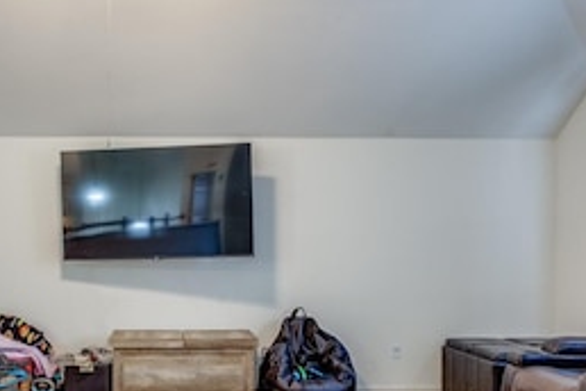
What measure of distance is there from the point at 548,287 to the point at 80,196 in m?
3.86

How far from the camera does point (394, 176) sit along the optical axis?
18.7 feet

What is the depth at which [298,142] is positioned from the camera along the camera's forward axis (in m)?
5.57

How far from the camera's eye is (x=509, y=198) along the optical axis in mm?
5857

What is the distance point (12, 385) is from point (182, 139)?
232cm

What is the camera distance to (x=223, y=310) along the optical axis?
538 cm

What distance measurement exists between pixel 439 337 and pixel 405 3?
2.61 m

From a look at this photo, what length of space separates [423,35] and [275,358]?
2.45 m

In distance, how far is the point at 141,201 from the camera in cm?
500

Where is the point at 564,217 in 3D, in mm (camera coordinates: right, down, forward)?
(2130, 204, 5815)

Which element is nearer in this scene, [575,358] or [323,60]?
[575,358]

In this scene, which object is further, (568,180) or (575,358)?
(568,180)

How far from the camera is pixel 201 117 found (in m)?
5.30

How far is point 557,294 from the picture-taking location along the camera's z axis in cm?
582

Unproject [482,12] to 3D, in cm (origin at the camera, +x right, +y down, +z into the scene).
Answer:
(121, -118, 484)

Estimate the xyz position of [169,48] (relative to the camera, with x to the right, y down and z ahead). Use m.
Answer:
(-0.89, -1.01, 4.75)

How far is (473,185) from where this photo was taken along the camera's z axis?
5812mm

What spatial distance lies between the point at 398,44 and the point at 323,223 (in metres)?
1.48

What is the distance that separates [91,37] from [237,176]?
4.65 ft

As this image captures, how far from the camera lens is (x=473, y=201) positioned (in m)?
5.80
